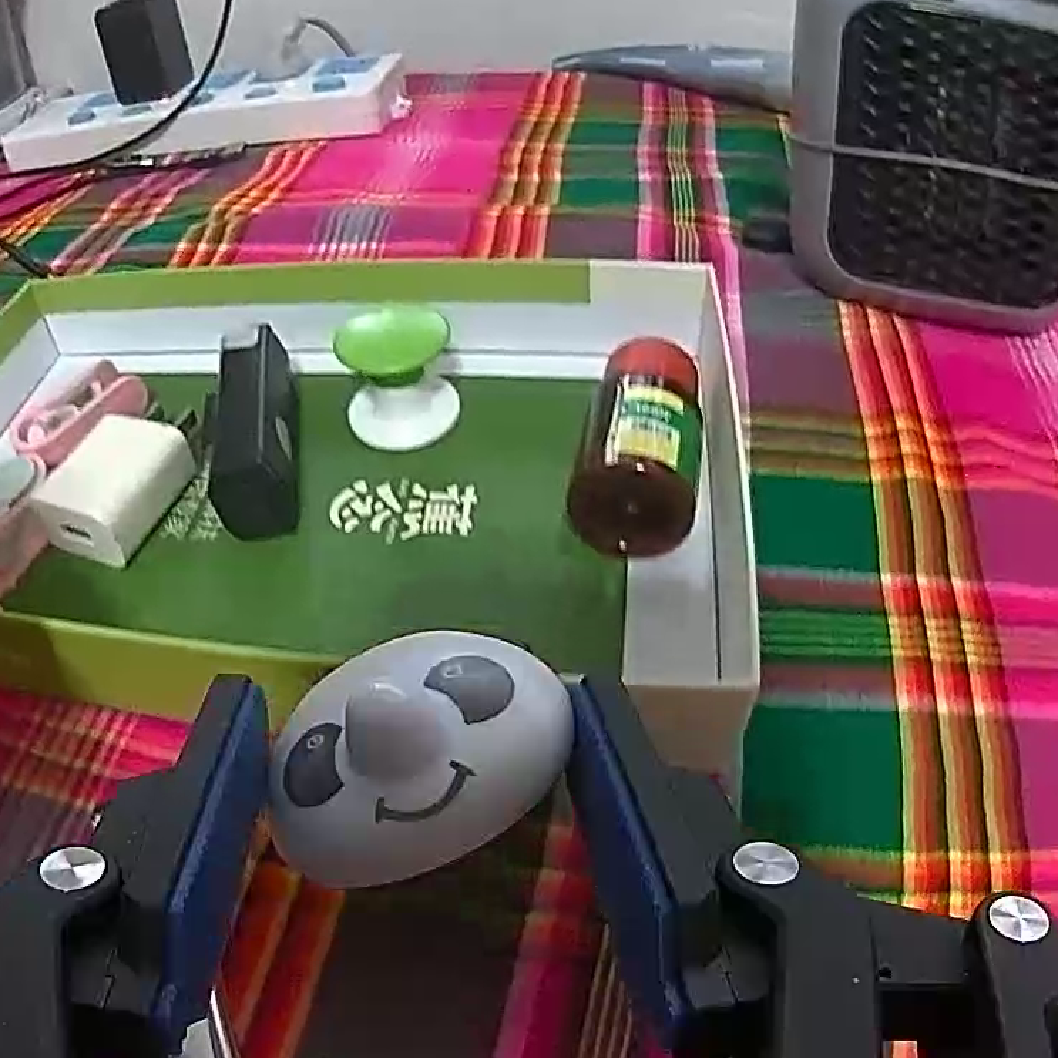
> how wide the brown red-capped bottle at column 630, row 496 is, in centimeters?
Somewhere near 2.8 centimeters.
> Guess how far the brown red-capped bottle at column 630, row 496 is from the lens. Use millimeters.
I'd say 199 millimeters.
